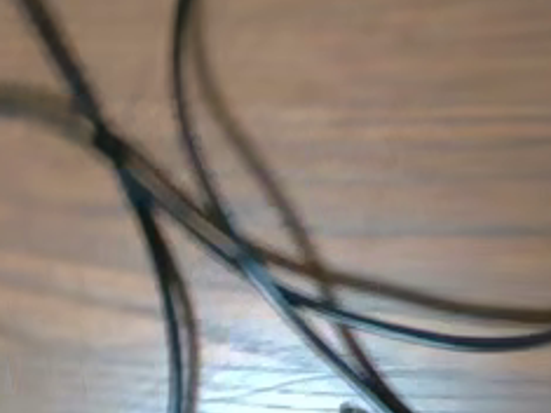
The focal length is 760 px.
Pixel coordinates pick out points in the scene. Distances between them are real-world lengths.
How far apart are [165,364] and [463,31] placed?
153 mm

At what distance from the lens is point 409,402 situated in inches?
10.00

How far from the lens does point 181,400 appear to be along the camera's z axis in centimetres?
27.4

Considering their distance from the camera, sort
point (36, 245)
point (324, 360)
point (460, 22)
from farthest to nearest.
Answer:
point (36, 245) → point (324, 360) → point (460, 22)

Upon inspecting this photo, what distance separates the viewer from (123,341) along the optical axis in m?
0.278

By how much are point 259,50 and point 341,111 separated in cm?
3.5

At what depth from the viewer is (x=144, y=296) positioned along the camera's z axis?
27.4 cm

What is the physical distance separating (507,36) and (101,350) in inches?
7.00

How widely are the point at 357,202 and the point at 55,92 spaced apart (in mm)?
116

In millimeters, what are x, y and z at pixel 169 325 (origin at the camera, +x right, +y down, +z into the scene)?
(-37, 42, 272)

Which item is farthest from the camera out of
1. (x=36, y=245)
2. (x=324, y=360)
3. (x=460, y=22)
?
(x=36, y=245)

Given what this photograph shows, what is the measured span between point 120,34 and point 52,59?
28mm

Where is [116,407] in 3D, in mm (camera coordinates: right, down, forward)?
(-58, 74, 281)

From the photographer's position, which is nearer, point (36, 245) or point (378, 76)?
point (378, 76)

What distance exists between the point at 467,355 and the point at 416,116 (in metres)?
0.080

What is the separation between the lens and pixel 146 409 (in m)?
0.278

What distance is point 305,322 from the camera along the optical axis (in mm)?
260

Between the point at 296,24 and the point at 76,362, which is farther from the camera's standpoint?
the point at 76,362

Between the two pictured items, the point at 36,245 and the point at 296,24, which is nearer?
the point at 296,24

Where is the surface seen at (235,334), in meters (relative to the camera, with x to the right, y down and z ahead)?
(-0.014, 0.045, 0.267)

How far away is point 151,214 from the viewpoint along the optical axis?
270 mm

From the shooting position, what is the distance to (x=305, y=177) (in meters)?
0.256

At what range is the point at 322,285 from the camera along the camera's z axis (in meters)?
0.258
